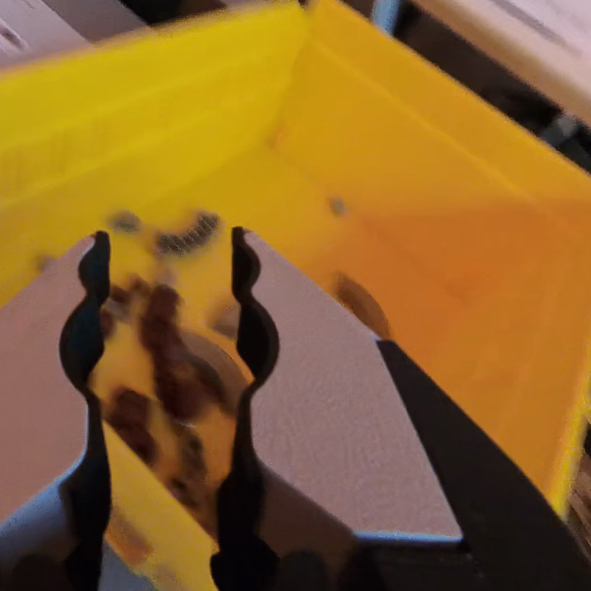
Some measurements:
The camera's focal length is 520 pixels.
Estimate how far from the lens the spot at pixel (394, 196) is. Roughly is fine.
About 37 cm from the camera.
In this image, is the spot at pixel (36, 442) over 10 cm away from the camera?
No.
How far into the scene is the spot at pixel (301, 508), counting from the camera? Roughly is fine.
Approximately 7 cm.
Which is nearer in depth, the spot at pixel (347, 333) or the spot at pixel (367, 103)?
That would be the spot at pixel (347, 333).
Estimate depth: the spot at pixel (110, 365). Roughly is fine.
23 cm, roughly.
Distance of the spot at pixel (445, 464) from the lens? Roughly is fine.
Approximately 8 cm.
Distance between the spot at pixel (347, 333) and the spot at pixel (367, 103) please
Roughly is fine.
Looks like 28 cm.
